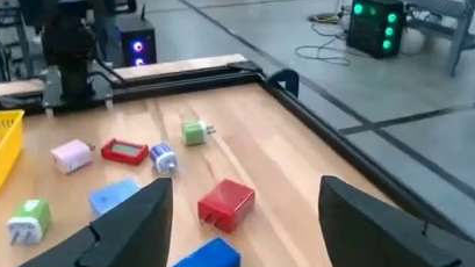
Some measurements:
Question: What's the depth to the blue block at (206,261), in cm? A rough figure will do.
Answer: 37 cm

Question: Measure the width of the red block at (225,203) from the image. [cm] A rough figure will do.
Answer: 6 cm

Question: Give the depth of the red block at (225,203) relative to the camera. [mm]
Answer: 430 mm

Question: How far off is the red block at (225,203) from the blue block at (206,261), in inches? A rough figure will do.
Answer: 3 in

